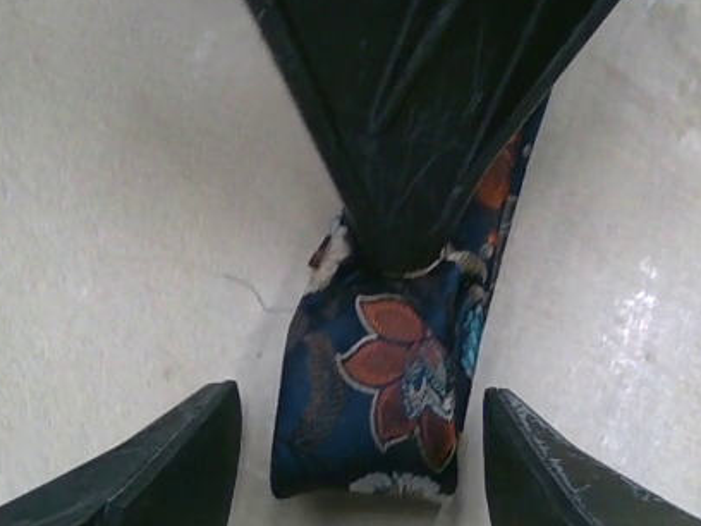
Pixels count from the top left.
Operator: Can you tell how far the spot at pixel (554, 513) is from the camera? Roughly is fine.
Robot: about 84 mm
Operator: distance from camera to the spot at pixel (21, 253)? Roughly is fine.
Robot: about 171 mm
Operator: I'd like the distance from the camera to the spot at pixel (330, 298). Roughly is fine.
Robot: about 142 mm
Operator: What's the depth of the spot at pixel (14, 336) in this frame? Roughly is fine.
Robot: about 166 mm
